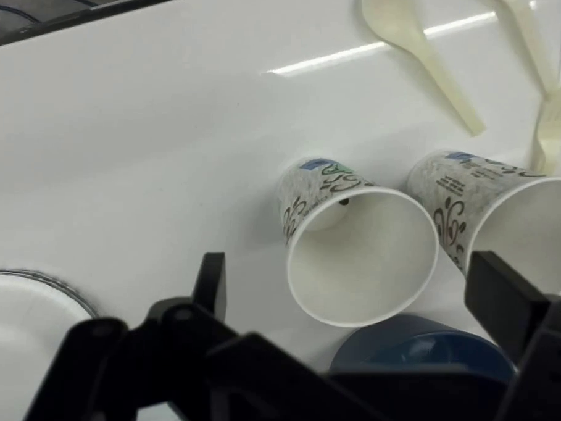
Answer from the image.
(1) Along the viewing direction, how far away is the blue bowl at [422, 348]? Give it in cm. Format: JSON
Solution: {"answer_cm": 39.2}
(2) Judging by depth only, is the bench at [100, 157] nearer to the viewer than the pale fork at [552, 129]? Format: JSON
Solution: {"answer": true}
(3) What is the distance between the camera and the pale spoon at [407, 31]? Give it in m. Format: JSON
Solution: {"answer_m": 0.317}
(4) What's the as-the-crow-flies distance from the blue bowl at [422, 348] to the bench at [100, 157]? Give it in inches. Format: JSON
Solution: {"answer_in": 11.9}
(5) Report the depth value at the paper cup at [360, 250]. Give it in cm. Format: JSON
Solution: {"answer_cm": 32.1}
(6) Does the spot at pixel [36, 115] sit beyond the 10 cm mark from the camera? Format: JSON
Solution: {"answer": true}
